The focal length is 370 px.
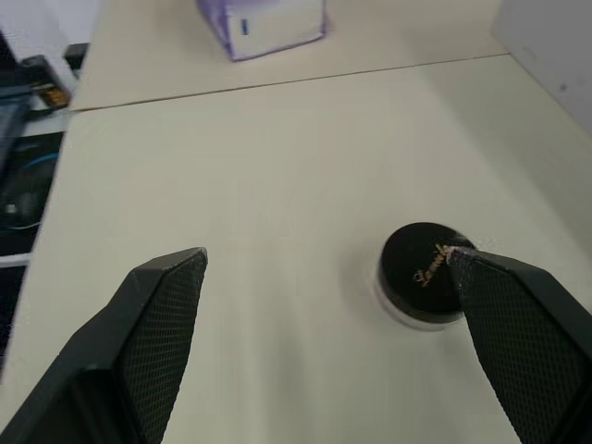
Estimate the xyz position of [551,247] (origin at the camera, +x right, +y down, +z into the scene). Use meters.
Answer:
(0.152, 0.017, 0.211)

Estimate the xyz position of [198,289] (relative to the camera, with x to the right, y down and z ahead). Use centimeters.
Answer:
(-2.5, 1.8, 9.4)

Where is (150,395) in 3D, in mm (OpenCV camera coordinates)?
(-26, 32, 65)

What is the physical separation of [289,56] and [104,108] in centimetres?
17.7

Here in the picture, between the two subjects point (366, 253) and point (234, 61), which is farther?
point (234, 61)

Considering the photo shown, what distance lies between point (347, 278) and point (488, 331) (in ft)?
0.408

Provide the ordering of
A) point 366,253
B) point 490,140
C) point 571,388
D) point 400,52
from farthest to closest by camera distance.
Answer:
point 400,52
point 490,140
point 366,253
point 571,388

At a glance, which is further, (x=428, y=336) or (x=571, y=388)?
(x=428, y=336)

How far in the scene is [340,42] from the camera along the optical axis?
1.192ft

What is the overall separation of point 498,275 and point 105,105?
350mm

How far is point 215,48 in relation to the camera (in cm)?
37.2

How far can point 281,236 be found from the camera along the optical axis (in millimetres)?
227

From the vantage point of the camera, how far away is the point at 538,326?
2.63 inches

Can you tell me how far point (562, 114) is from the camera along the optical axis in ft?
0.924

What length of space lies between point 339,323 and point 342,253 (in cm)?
4.2

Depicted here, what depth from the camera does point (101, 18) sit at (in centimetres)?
43.7

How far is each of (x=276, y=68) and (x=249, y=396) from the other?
0.284 metres

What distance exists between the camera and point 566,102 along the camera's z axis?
28.2 cm

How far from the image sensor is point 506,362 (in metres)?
0.075

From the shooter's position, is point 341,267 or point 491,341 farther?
point 341,267

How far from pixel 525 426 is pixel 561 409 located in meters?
0.011

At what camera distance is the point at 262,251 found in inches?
8.75

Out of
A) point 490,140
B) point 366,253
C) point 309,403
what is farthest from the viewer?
point 490,140
